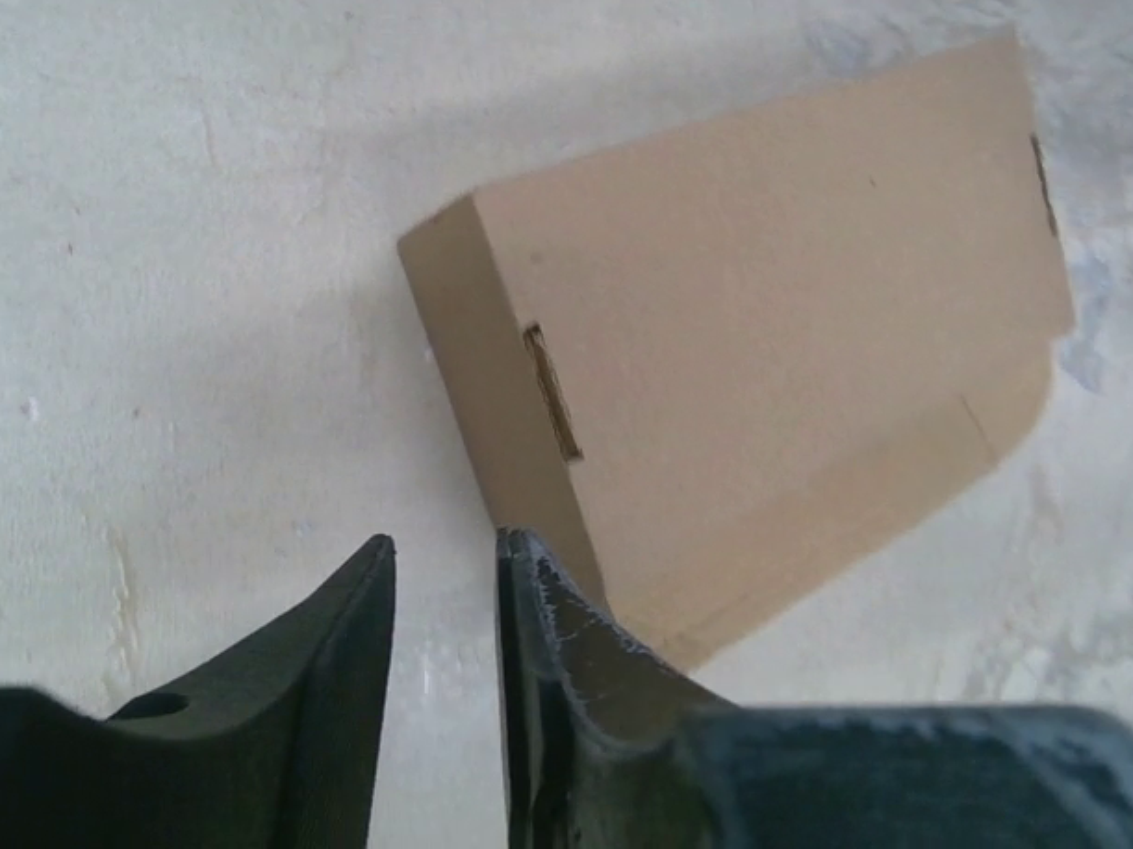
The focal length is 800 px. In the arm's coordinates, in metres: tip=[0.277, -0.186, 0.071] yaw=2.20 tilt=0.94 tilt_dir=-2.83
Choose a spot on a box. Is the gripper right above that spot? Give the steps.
Box: at (744, 306)
Spot straight below the gripper: (369, 510)
Gap right in the picture ≈ 0.076 m
Gap up in the picture ≈ 0.050 m
Picture right, in the arm's axes = (cos(yaw), sin(yaw)) = (cos(2.20), sin(2.20)) = (-0.589, 0.808)
Picture up, in the arm's axes = (-sin(yaw), cos(yaw)) = (-0.808, -0.589)
Move = gap right · picture right + gap up · picture up = 0.076 · (-0.589, 0.808) + 0.050 · (-0.808, -0.589) = (-0.085, 0.032) m
Target = tip + move = (0.277, -0.186) + (-0.085, 0.032) = (0.192, -0.154) m
Distance to move = √((-0.085)² + 0.032²) = 0.091 m
Lined up (within 0.02 m)? 0.091 ≥ 0.02, so no
